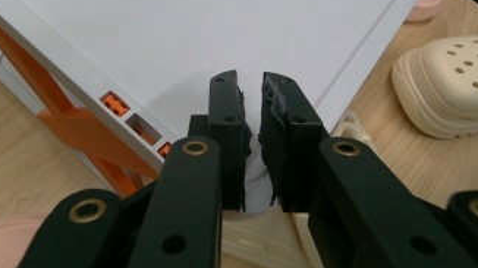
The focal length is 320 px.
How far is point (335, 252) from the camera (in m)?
0.068
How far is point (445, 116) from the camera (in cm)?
30.6
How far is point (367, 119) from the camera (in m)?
0.332
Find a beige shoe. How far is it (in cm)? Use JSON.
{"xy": [461, 76], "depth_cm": 29.4}
